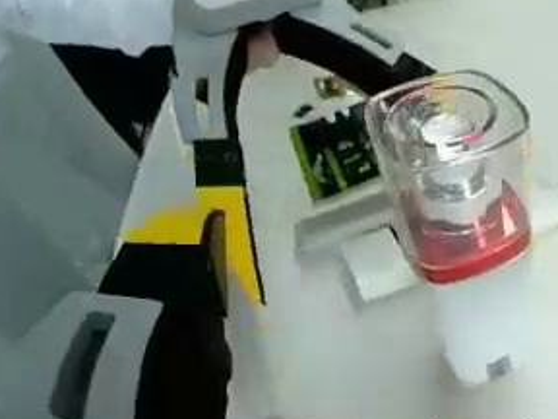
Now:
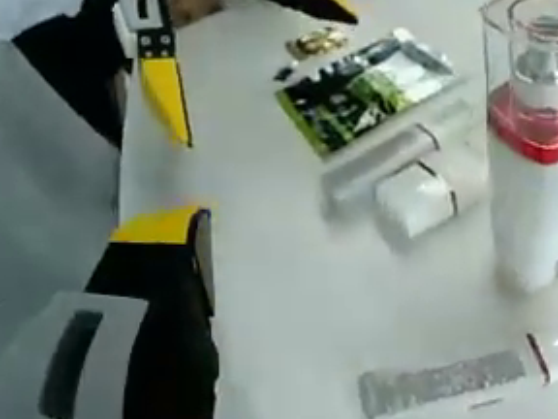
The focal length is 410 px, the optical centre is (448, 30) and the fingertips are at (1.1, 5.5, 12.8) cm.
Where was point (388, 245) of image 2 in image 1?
[349, 302]
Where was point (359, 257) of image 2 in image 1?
[321, 308]
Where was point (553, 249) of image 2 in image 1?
[481, 353]
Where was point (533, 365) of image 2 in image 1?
out of view
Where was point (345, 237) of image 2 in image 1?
[313, 285]
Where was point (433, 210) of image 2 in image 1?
[395, 277]
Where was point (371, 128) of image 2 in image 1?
[367, 179]
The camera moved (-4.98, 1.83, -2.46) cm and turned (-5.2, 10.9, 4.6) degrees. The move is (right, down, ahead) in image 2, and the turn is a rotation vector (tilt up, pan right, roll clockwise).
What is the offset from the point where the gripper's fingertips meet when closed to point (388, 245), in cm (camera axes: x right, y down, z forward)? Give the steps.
Same point in image 1: (349, 302)
Lens distortion: too large to triangulate
Estimated depth ≈ 23.1 cm
Right of the camera ≈ -3.8 cm
Down from the camera ≈ 13.5 cm
From the fingertips = (right, down, depth) − fingertips = (-3.8, 13.5, 23.1) − (1.1, 5.5, 12.8) = (-4.9, 8.0, 10.3) cm
If I closed now, would that point be between the fingertips? no
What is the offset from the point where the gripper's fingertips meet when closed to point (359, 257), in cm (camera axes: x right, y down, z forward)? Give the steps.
Same point in image 1: (321, 308)
Lens distortion: too large to triangulate
Estimated depth ≈ 22.3 cm
Right of the camera ≈ -5.5 cm
Down from the camera ≈ 14.1 cm
From the fingertips = (right, down, depth) − fingertips = (-5.5, 14.1, 22.3) − (1.1, 5.5, 12.8) = (-6.6, 8.6, 9.5) cm
If I closed now, would that point be between the fingertips? no
